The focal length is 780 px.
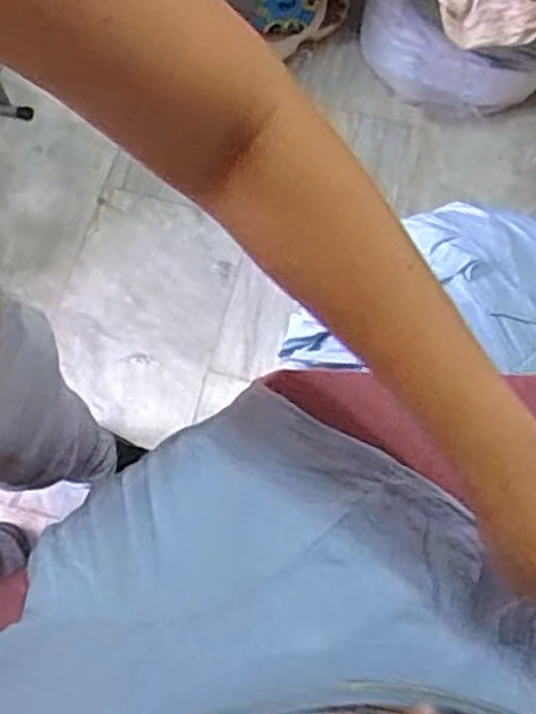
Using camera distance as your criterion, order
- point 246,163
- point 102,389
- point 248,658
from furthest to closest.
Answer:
point 102,389 > point 248,658 > point 246,163

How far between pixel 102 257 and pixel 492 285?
84.9 cm

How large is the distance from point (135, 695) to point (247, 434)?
0.542 ft

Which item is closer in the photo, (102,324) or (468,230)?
(468,230)

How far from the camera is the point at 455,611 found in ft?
1.683

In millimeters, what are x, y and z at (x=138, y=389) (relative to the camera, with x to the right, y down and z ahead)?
(-225, 48, 1396)

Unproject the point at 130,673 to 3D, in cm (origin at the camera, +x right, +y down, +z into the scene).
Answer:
(-8.1, 18.3, 50.6)

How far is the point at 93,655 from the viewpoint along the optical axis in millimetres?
512

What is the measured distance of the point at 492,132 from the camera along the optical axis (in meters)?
1.537

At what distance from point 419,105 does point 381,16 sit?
0.200 meters

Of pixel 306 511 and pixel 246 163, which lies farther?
pixel 306 511

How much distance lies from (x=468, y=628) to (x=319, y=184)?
30.5cm

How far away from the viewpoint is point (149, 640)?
515mm

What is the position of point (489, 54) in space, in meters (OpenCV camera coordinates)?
(0.410, -0.559, 1.352)

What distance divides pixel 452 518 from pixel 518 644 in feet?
0.260

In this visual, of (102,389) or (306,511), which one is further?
(102,389)

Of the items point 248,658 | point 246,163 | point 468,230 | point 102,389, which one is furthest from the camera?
point 102,389

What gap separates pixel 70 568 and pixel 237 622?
11.2 cm

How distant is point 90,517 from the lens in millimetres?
549

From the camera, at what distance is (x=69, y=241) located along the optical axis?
1476mm

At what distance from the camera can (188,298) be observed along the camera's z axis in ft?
4.772

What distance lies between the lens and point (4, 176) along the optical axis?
1.499 metres

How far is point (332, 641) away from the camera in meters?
0.512
